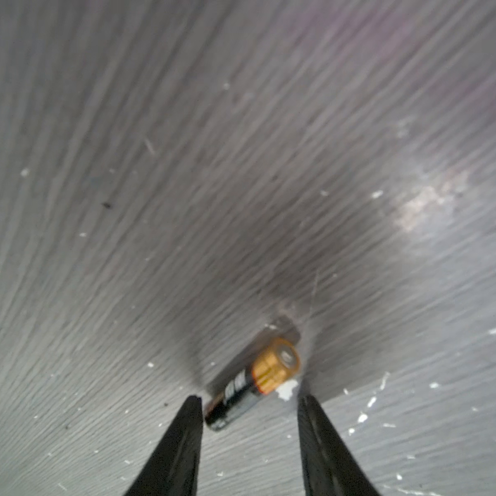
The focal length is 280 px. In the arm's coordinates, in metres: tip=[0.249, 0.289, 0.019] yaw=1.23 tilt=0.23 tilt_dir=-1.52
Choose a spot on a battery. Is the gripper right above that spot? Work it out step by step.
Battery: at (260, 377)
Where the gripper would land: (248, 410)
Offset right in the image: about 0.004 m
Offset up in the image: about 0.018 m
Image right, in the arm's axes = (cos(yaw), sin(yaw)) = (cos(1.23), sin(1.23)) = (0.334, 0.942)
Image up, in the arm's axes = (-sin(yaw), cos(yaw)) = (-0.942, 0.334)
Move = offset right * image right + offset up * image up = 0.004 * (0.334, 0.942) + 0.018 * (-0.942, 0.334) = (-0.016, 0.010) m
Goal = tip + move = (0.249, 0.289) + (-0.016, 0.010) = (0.233, 0.299) m
Length of the move = sqrt((-0.016)^2 + 0.010^2) = 0.019 m
Lined up (within 0.02 m)? 0.019 < 0.02, so yes
